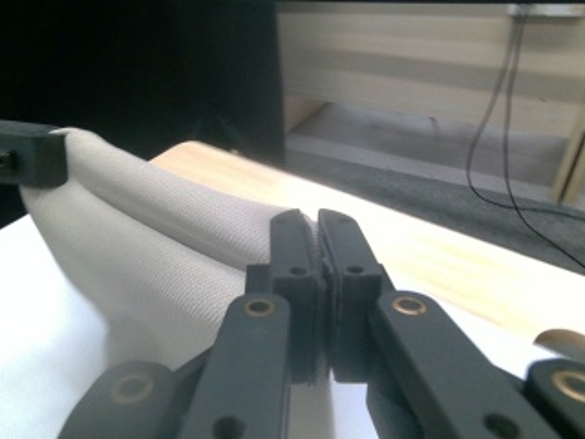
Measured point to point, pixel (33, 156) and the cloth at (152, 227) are 61 mm apart.
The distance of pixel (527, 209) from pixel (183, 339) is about 1473 mm.
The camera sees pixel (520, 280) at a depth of 345 mm.
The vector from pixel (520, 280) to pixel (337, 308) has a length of 324 mm.
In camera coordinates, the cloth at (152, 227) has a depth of 162 mm.
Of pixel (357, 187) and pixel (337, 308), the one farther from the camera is pixel (357, 187).
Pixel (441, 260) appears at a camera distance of 373 mm.
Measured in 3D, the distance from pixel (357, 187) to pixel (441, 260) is 1206 mm.
